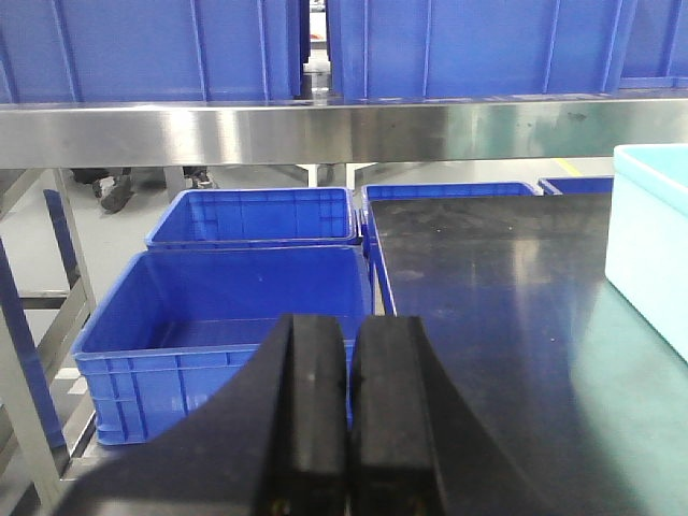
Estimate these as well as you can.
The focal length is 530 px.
Subtracting the depth of pixel x=512, y=469 from that of pixel x=528, y=61 gives 52.6 centimeters.
Subtracting the depth of pixel x=440, y=372 from that of pixel x=233, y=278 gives 100.0 centimeters.
Subtracting the depth of pixel x=356, y=467 from that of pixel x=650, y=180 gives 25.6 centimeters.
Going straight from pixel x=440, y=372 to pixel x=356, y=467 covers 2.4 centimeters.
Pixel x=101, y=96 appears at a camera distance of 57.6 centimeters.
